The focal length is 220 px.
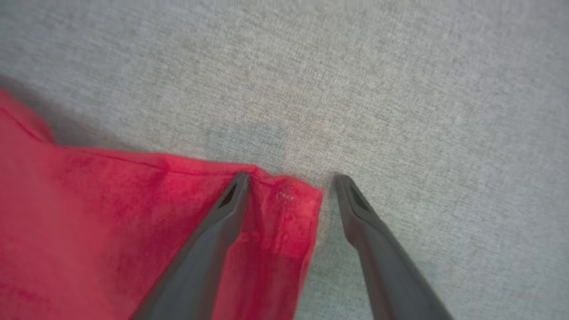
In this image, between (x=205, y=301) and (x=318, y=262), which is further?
(x=318, y=262)

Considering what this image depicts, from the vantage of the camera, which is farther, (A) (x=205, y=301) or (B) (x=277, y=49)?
(B) (x=277, y=49)

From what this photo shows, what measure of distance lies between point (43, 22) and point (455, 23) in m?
0.188

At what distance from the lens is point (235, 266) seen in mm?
98

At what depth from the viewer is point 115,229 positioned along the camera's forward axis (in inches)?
3.60

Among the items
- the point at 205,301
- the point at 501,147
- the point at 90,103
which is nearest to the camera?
the point at 205,301

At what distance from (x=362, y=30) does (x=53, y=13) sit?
13.4 centimetres

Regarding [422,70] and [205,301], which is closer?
[205,301]

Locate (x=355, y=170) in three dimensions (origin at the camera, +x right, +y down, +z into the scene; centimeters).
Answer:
(3.4, 0.6, 10.3)

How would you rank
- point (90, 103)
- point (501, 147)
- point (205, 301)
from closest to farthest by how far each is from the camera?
point (205, 301) < point (90, 103) < point (501, 147)

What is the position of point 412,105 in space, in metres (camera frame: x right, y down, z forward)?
(0.062, -0.026, 0.104)

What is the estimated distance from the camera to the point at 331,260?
0.106m

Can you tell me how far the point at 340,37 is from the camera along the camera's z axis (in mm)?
98

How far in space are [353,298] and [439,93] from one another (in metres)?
0.111

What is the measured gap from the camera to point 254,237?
0.323ft

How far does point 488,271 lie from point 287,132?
0.137 meters

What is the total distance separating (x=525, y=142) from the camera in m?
0.113

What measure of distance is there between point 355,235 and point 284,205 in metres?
0.030

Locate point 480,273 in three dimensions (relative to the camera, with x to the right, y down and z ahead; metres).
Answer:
(0.110, 0.064, 0.116)

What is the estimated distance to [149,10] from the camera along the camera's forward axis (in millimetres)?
89

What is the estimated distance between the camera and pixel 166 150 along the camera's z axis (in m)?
0.093

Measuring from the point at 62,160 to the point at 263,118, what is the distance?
0.276 ft

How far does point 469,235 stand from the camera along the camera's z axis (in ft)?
0.371
